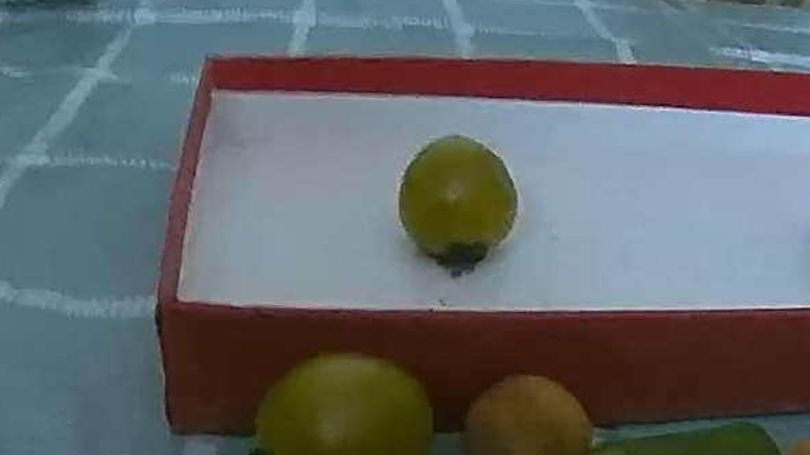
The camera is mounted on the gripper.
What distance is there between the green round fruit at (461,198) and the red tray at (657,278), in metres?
0.066 m
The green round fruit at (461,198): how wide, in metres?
0.035 m
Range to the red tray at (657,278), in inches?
12.0 in
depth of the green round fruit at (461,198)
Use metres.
0.294 m
